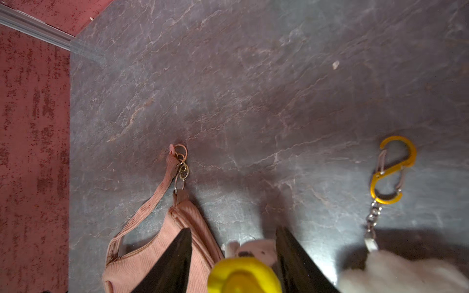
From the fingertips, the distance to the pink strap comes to 24.4 cm.
